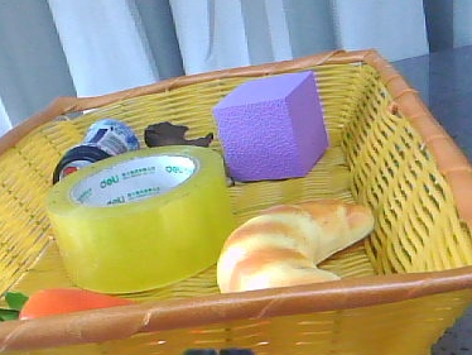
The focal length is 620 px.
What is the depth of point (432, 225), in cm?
26.2
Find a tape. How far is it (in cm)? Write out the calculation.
Pixel: (141, 216)
Endpoints: (57, 243), (229, 197)
Size in pixels = sqrt((229 - 57)^2 + (243 - 197)^2) = 178 px
True size ≈ 10.5 cm
Depth = focal length * true size / size in pixels = 620 * 10.5 / 178 = 36.6 cm
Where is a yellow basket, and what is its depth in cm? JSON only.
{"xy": [197, 315], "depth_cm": 19.2}
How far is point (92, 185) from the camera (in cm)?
40.3
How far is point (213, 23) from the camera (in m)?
0.718
